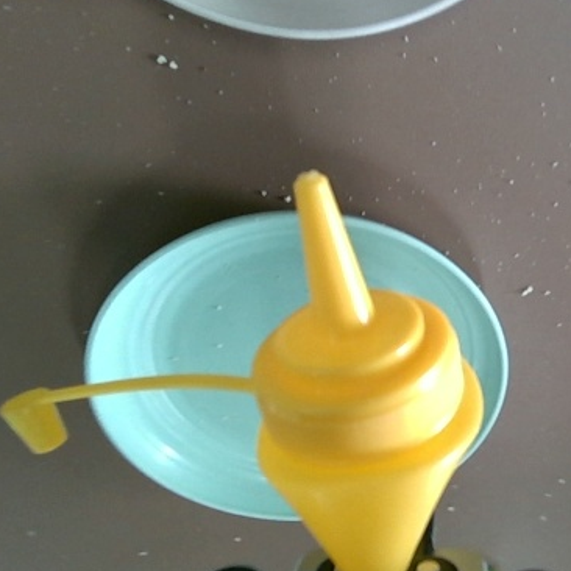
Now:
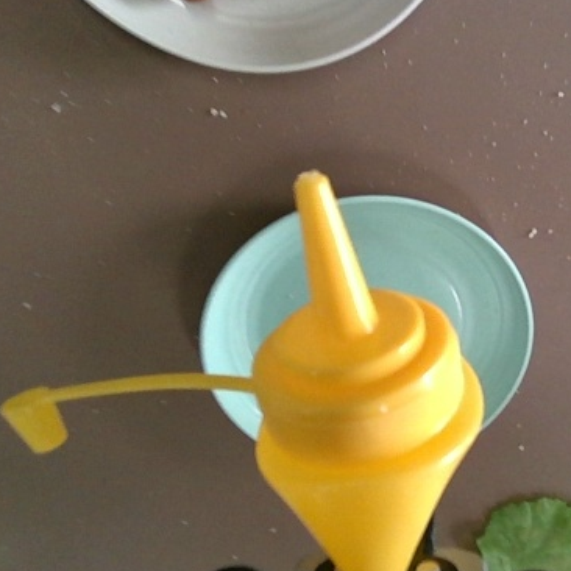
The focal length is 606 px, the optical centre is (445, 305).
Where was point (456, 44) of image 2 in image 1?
[499, 52]
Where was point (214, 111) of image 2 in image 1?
[161, 58]
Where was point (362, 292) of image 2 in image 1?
moved
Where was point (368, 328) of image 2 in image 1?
moved
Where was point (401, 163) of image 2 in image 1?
[394, 179]
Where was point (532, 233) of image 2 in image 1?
[527, 291]
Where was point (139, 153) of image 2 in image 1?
[44, 89]
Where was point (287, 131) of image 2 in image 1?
[257, 108]
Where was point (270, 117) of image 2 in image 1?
[238, 85]
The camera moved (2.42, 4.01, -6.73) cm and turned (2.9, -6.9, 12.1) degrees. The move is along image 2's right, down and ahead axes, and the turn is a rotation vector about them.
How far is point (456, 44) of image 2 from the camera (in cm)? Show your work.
Same point in image 1: (499, 52)
Lens distortion: small
Without the rotation = (499, 52) rotated by (-2.9, 6.9, -12.1) degrees = (520, 71)
Shift in x = 520 - 456 = 64 px
Pixels from centre = 520 - 445 = 75 px
Depth = (focal length * move right - pixels from centre * move ahead) / shift = (606 * 2.42 - 75 * (-6.73)) / 64 = (1466.52 - (-504.75)) / 64 = 1971.27 / 64 = 30.8 cm
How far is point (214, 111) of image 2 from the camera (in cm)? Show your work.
Same point in image 1: (161, 58)
Lens distortion: small
Without the rotation = (161, 58) rotated by (-2.9, 6.9, -12.1) degrees = (210, 157)
Shift in y = 157 - 111 = 46 px
Pixels from centre = 157 - 305 = -148 px
Depth = (focal length * move down - pixels from centre * move ahead) / shift = (606 * 4.01 - (-148) * (-6.73)) / 46 = (2430.06 - 996.04) / 46 = 1434.02 / 46 = 31.2 cm
